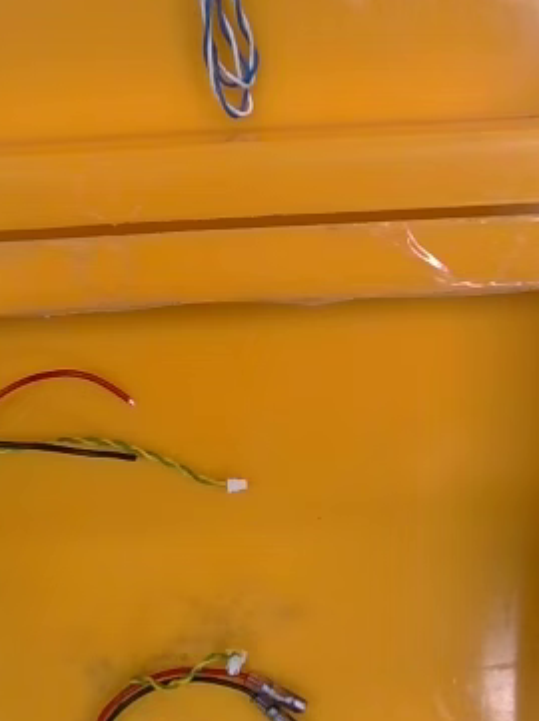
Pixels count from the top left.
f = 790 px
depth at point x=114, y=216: 16 centimeters.
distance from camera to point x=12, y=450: 23 centimeters.
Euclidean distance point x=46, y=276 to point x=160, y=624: 14 centimeters.
